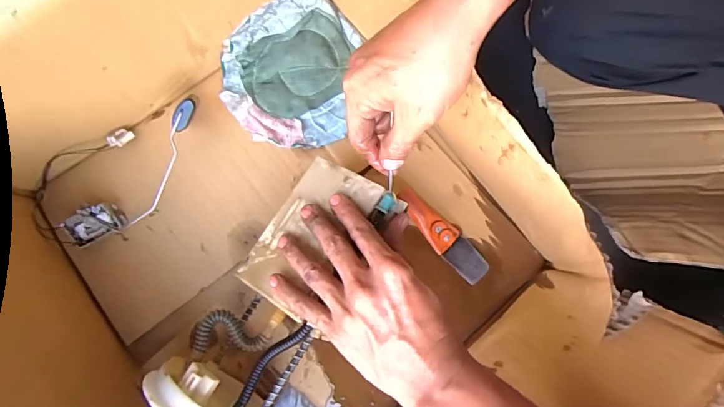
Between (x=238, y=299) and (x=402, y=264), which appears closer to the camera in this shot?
(x=402, y=264)

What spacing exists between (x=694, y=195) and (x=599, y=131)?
110 millimetres

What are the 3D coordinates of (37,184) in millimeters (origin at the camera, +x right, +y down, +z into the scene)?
(-341, -20, 461)

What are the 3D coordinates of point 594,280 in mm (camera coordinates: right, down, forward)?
(198, 66, 374)

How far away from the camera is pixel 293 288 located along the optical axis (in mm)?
352

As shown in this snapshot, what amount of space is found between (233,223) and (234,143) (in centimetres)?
8.9

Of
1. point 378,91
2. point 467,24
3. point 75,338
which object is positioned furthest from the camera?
point 75,338

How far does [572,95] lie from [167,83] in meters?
0.45

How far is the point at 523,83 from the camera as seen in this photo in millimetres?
521

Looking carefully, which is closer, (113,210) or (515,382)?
(515,382)

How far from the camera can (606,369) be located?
1.110ft

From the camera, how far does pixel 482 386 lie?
286 millimetres

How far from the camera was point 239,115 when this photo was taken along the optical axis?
19.14 inches

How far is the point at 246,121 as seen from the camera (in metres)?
0.48

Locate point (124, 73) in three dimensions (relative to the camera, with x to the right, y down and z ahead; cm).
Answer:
(-22.7, -12.5, 42.0)

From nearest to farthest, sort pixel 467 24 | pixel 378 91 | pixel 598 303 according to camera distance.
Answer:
pixel 467 24, pixel 378 91, pixel 598 303

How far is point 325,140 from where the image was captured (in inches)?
18.75

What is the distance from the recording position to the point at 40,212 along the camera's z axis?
0.46 m

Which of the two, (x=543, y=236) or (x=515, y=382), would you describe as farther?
(x=543, y=236)

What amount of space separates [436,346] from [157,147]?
37.3cm

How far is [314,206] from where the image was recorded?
0.38 meters

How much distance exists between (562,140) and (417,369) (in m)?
0.31

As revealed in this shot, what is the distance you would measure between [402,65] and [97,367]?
38.4 cm
